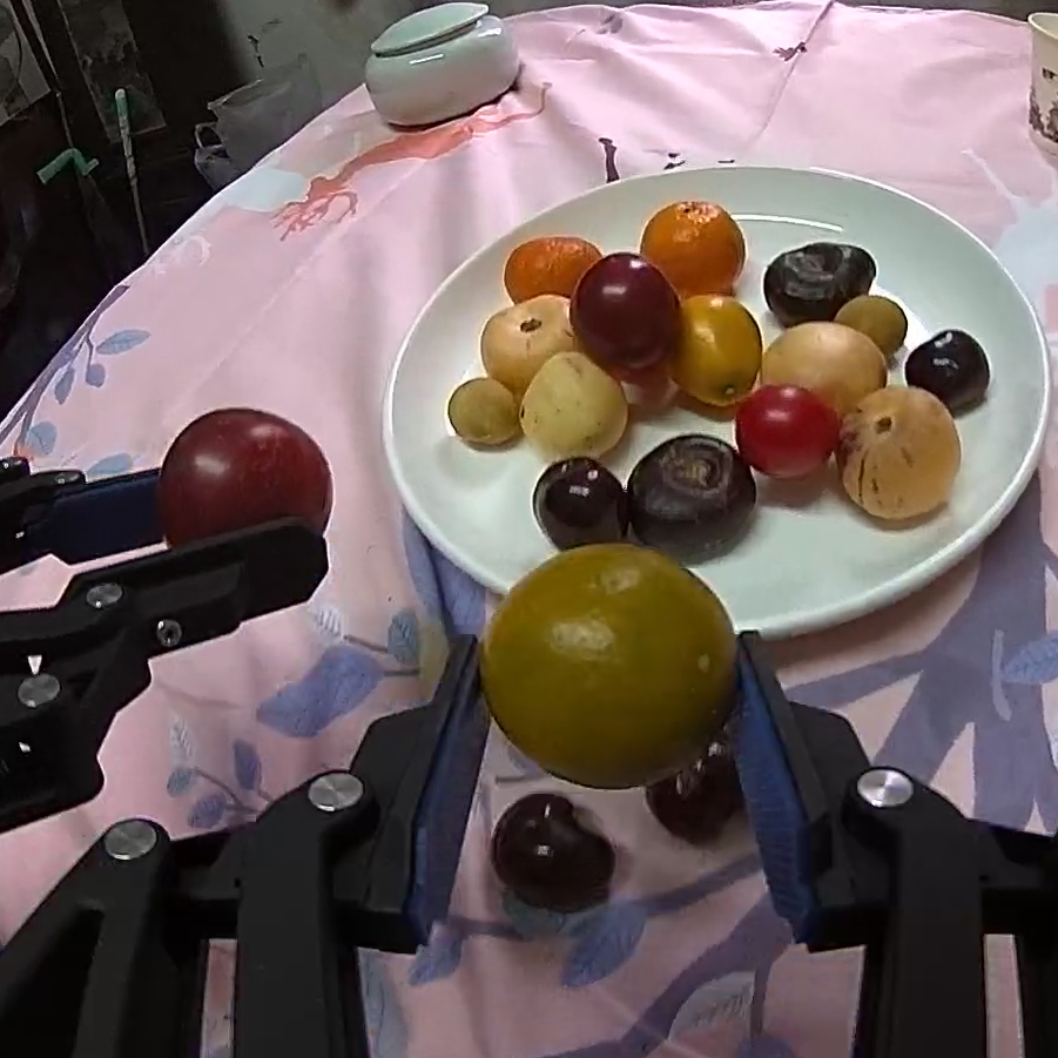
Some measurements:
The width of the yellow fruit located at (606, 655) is 38 mm.
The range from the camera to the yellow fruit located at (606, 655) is 97 mm.
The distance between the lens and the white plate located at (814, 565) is 223 mm.
